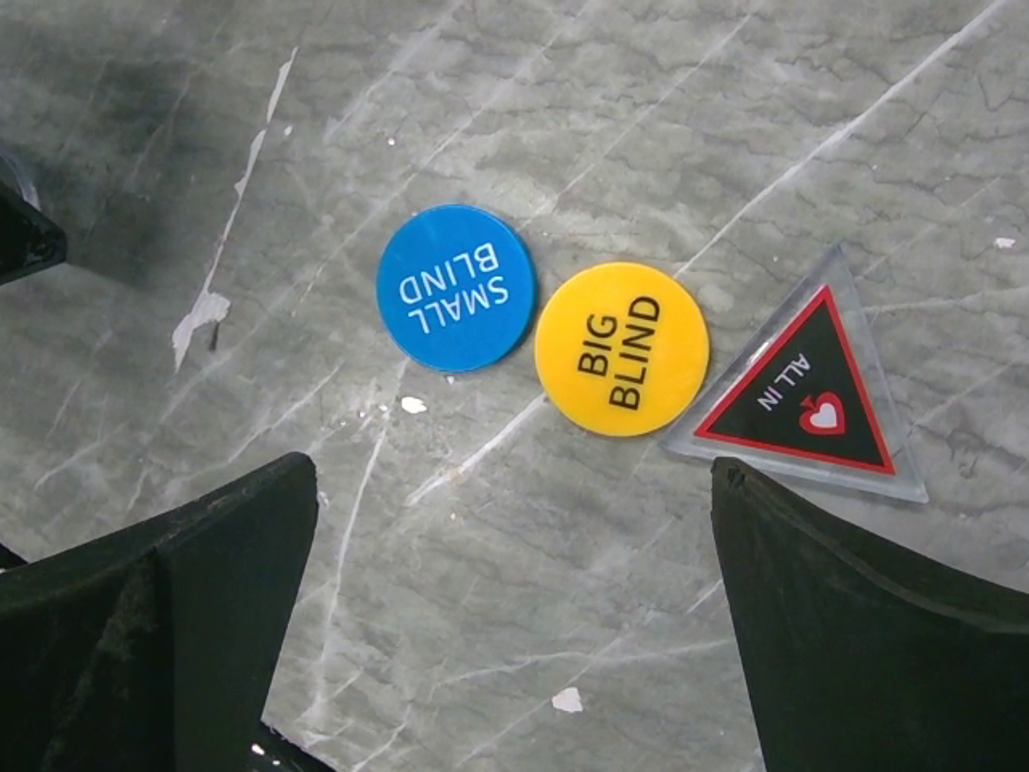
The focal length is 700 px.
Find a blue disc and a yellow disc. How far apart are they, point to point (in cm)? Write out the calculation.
Blue disc: pixel (455, 272), depth: about 20.9 cm
Yellow disc: pixel (621, 341), depth: about 20.0 cm
Offset in the image plane: about 5.3 cm
Depth offset = 20.9 - 20.0 = 0.9 cm
Total distance = sqrt(offset in the image plane^2 + depth offset^2) = sqrt(5.3^2 + 0.9^2) = 5.4 cm
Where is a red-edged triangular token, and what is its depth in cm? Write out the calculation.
Location: (796, 414)
Edge pixels: (748, 344), (923, 501)
Size in the image = sqrt((923 - 748)^2 + (501 - 344)^2) = 235 px
Real size: about 6.2 cm
Distance = focal length * real size / size in the image = 700 * 6.2 / 235 = 18.5 cm
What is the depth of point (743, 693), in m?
0.21
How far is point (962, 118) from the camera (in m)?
0.18
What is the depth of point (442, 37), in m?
0.21
